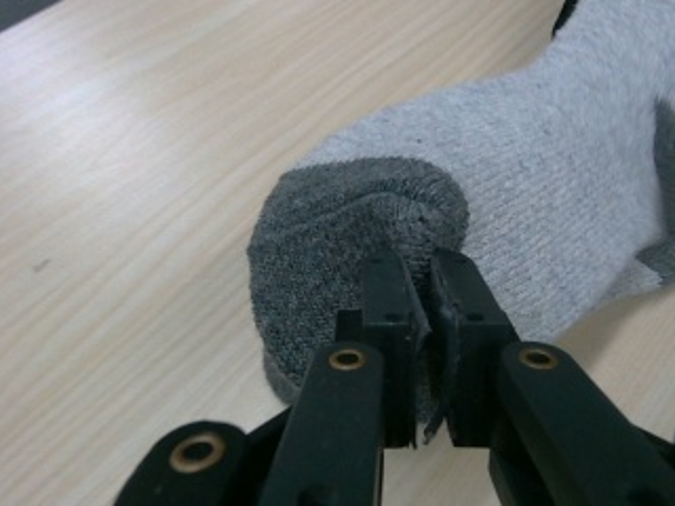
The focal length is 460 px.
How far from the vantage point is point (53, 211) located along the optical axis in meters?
0.259

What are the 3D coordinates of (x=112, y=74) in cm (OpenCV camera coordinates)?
(-14.4, -11.5, 30.9)

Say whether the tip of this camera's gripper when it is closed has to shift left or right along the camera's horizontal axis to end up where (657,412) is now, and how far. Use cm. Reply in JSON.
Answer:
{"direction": "right", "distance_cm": 10.9}

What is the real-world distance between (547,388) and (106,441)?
0.194m

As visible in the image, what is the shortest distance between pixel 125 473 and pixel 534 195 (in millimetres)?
187

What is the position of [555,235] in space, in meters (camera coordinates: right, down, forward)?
(0.065, -0.005, 0.131)

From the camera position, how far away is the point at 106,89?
0.302 meters

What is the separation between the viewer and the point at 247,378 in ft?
0.662

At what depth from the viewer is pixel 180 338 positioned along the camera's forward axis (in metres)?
0.215

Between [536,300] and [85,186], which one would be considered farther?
[85,186]

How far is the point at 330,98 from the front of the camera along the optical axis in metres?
0.275

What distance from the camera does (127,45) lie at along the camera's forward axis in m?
0.321

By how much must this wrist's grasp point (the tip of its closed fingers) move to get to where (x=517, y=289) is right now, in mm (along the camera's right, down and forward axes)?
(31, 3, 12)

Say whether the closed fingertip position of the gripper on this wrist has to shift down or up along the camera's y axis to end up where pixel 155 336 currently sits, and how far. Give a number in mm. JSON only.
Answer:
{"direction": "down", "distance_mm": 31}

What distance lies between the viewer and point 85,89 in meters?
0.305

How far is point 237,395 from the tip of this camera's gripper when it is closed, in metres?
0.119

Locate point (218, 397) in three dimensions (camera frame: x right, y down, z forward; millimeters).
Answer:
(-50, 62, 200)

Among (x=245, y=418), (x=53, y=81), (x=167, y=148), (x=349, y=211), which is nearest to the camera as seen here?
(x=349, y=211)

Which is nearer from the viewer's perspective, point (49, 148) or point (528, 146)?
point (528, 146)

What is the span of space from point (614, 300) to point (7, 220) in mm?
310

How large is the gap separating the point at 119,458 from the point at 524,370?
18.5cm

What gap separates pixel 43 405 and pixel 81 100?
0.189 meters

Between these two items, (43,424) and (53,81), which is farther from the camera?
(53,81)

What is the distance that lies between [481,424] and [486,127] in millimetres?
86

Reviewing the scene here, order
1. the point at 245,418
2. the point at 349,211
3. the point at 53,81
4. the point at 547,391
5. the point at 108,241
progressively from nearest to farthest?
the point at 547,391
the point at 349,211
the point at 245,418
the point at 108,241
the point at 53,81

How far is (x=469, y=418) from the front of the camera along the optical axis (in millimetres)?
77

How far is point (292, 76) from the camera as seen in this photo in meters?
0.288
